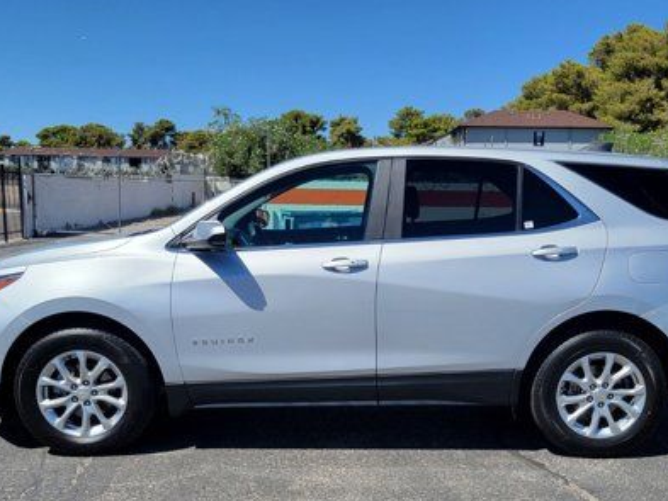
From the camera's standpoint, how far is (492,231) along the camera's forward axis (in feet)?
16.0

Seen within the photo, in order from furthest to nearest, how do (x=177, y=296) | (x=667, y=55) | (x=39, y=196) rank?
(x=667, y=55)
(x=39, y=196)
(x=177, y=296)

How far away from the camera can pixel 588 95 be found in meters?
70.9

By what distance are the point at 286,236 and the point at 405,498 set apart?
1663mm

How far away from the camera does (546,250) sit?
4785 mm

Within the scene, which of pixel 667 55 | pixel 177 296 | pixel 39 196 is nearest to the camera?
pixel 177 296

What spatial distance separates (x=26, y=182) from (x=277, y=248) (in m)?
20.4

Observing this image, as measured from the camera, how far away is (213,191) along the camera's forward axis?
150 ft

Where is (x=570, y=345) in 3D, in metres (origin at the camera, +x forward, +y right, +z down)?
(4.77, 1.37, 0.55)

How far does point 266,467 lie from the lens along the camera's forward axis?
4.72 meters

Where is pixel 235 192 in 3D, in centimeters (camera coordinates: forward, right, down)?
(493, -57, -33)

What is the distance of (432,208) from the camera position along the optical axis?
4.95 meters

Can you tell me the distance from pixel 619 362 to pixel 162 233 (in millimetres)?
2782

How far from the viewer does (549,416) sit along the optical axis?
480 cm

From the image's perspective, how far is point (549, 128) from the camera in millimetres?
62057

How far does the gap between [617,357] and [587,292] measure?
435 mm

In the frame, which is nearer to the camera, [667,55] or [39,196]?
[39,196]

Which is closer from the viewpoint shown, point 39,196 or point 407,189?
point 407,189

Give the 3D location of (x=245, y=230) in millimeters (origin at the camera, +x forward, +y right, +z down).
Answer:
(4967, -521, -118)

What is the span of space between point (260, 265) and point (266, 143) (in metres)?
42.6

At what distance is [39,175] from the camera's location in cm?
2425

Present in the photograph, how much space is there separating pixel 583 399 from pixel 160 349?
8.14 feet
